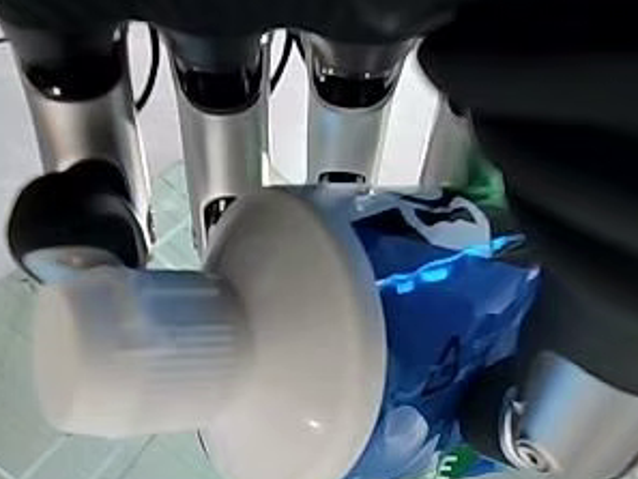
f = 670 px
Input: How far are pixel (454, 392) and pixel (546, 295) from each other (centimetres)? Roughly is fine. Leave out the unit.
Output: 3
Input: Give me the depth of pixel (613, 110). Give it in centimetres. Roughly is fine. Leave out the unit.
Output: 6
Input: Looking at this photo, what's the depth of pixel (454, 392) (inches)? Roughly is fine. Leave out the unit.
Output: 4
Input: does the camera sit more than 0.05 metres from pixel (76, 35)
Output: Yes.
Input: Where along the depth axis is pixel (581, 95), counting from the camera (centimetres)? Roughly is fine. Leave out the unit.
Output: 6
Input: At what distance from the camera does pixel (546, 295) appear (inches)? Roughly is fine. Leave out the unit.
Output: 3
